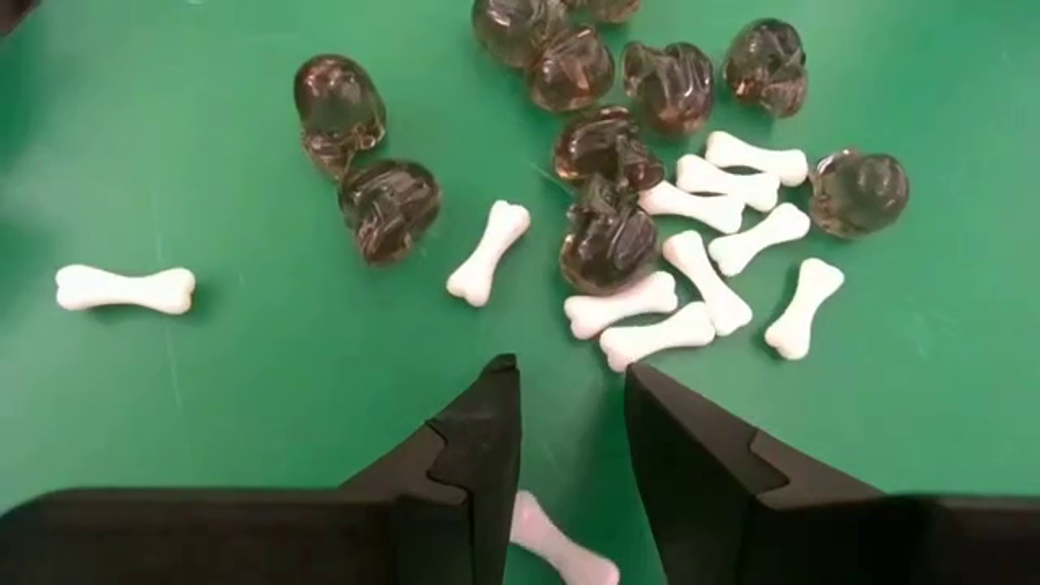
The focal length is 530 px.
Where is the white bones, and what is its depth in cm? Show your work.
Location: (654, 299)
Opposite edges: (569, 320), (675, 289)
Apparent size = √((675 - 569)² + (320 - 289)²) = 110 px
True size ≈ 2.5 cm
Depth = focal length × true size / apparent size = 530 × 2.5 / 110 = 12.0 cm
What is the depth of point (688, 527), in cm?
7.3
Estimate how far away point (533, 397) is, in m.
0.116
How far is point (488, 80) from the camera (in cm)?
13.7
